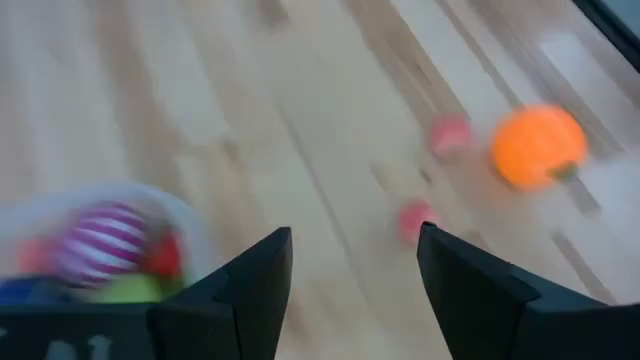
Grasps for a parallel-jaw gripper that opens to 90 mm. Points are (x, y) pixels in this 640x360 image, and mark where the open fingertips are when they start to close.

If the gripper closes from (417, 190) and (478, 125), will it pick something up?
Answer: No

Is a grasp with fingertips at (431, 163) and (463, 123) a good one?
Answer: Yes

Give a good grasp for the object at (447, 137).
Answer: [[444, 111], [446, 173]]

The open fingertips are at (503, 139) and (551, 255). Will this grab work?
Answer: No

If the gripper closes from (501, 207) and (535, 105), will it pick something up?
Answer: Yes

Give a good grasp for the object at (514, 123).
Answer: [[490, 116], [564, 194]]

